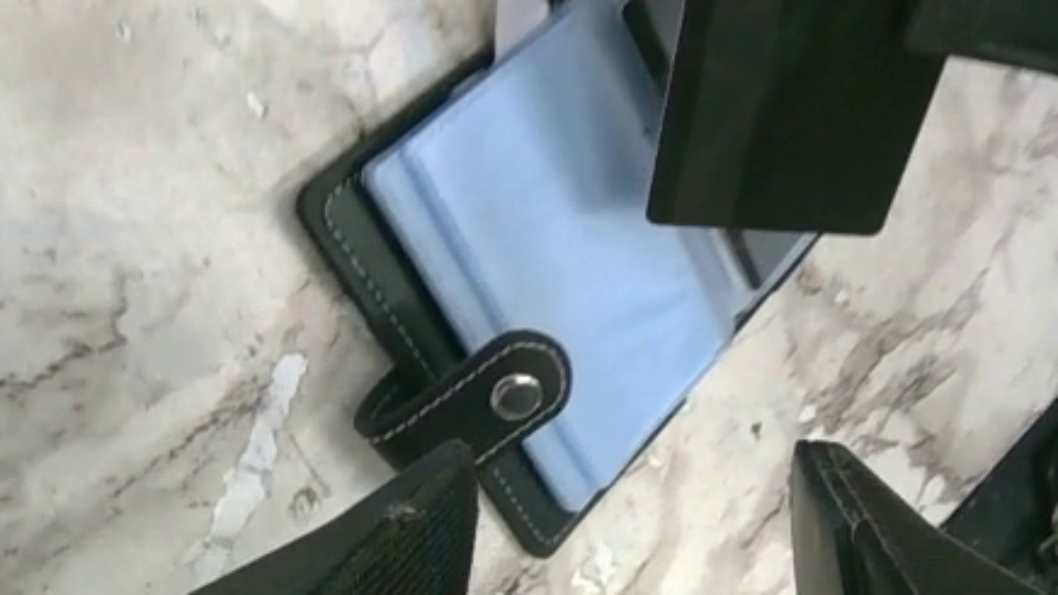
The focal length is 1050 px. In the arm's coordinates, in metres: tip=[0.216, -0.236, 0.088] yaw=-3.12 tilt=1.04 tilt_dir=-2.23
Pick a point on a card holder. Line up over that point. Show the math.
Card holder: at (457, 394)
Where the gripper would land: (336, 390)
Gap right in the picture ≈ 0.012 m
Gap up in the picture ≈ 0.001 m
Picture right, in the arm's axes = (cos(yaw), sin(yaw)) = (cos(-3.12), sin(-3.12)) = (-1.000, -0.022)
Picture up, in the arm's axes = (-sin(yaw), cos(yaw)) = (0.022, -1.000)
Move = gap right × picture right + gap up × picture up = 0.012 × (-1.000, -0.022) + 0.001 × (0.022, -1.000) = (-0.012, -0.001) m
New position = tip + move = (0.216, -0.236) + (-0.012, -0.001) = (0.204, -0.237) m
Length of the move = √((-0.012)² + (-0.001)²) = 0.012 m
Already lined up (within 0.02 m)? 0.012 < 0.02, so yes
